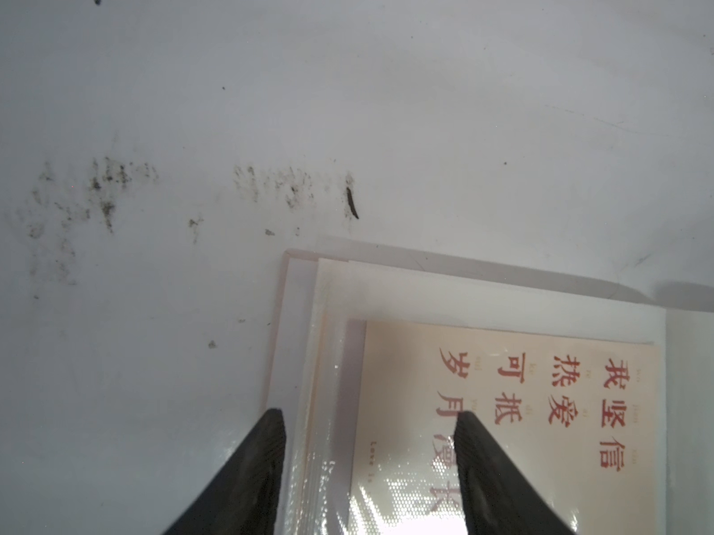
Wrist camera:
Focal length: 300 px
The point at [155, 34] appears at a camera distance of 14 cm.
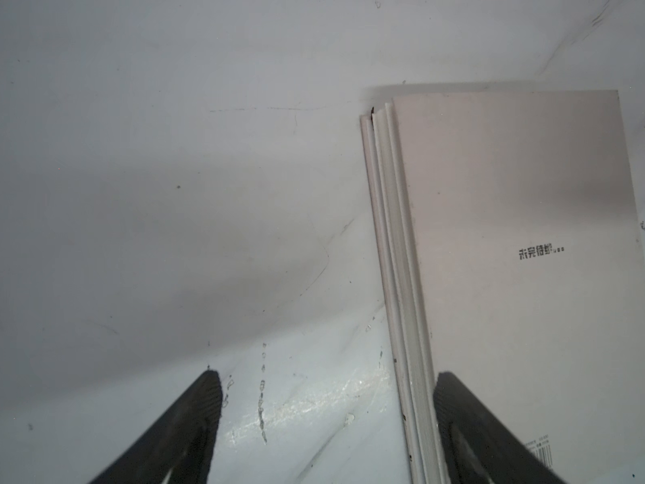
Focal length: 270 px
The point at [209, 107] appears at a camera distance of 15 cm.
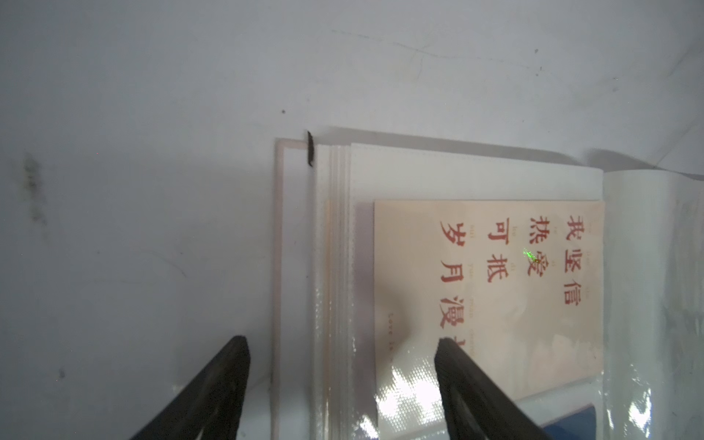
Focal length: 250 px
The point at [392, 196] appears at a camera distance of 11 cm.
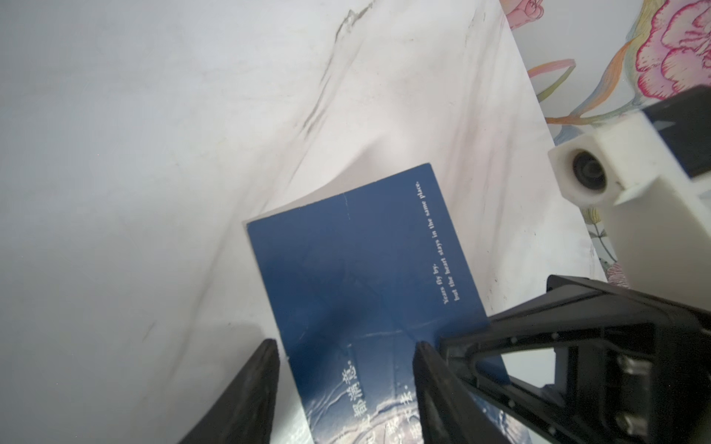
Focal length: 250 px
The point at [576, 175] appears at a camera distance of 12 cm.
